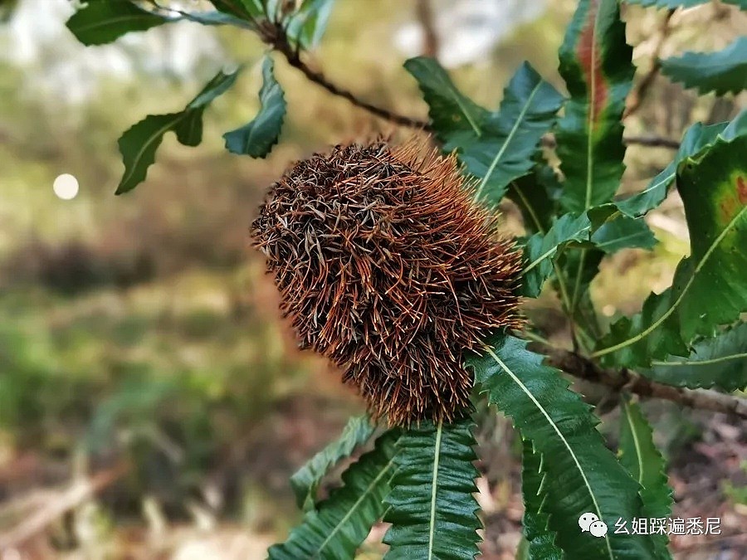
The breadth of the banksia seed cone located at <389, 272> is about 3.7 inches.
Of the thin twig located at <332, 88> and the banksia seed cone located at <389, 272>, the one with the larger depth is the thin twig.
